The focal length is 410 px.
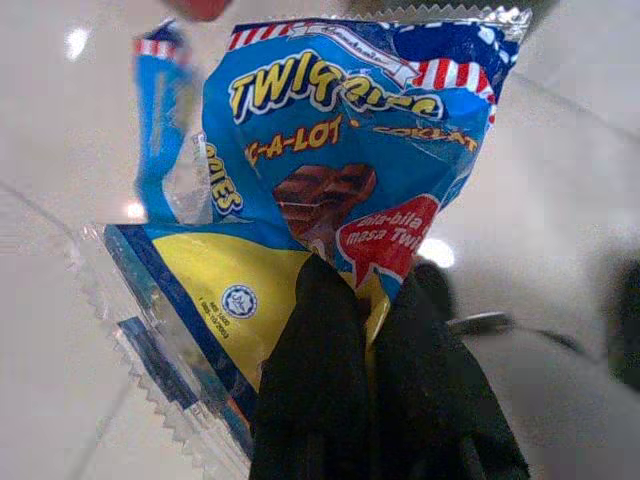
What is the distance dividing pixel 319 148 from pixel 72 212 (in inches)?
25.40

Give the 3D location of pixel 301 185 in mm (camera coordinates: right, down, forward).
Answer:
(-5, -14, 100)

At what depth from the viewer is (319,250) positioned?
90 mm

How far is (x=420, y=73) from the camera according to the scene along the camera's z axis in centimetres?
9.5

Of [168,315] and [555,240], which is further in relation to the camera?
[555,240]

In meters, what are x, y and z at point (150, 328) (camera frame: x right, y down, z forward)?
(-0.044, 0.022, 0.103)

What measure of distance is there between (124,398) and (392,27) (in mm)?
642

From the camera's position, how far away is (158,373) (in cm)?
10.1

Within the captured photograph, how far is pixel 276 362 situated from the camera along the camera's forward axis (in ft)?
0.204

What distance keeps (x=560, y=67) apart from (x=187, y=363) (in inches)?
24.11

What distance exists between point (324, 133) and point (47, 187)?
2.222ft

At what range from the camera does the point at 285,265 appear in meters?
0.103

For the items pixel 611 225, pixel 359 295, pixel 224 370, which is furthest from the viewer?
pixel 611 225

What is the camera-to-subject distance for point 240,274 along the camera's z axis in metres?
0.104

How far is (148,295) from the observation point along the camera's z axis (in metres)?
0.104

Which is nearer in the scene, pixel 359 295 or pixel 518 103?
pixel 359 295

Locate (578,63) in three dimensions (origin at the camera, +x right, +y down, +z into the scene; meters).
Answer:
(0.334, -0.235, 0.531)

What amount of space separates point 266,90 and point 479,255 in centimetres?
50.7

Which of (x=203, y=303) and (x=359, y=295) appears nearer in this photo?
(x=359, y=295)

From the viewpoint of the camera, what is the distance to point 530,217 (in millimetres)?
549

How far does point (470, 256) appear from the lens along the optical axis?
1.833 ft

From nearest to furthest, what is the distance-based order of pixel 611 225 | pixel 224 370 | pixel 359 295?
1. pixel 359 295
2. pixel 224 370
3. pixel 611 225
